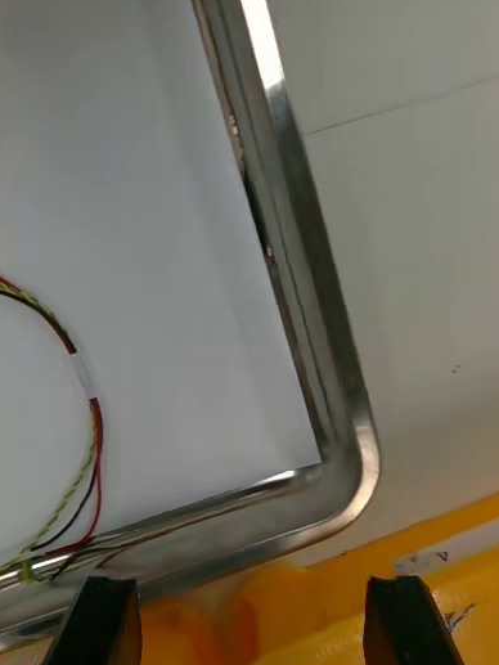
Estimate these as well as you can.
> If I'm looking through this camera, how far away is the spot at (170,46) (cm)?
approximately 23.0 cm
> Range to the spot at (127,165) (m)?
approximately 0.235 m
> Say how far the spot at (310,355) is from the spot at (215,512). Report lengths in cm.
approximately 9.6 cm
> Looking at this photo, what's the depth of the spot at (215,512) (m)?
approximately 0.262 m
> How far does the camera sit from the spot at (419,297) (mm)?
approximately 268 mm
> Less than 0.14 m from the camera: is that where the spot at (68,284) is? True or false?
false
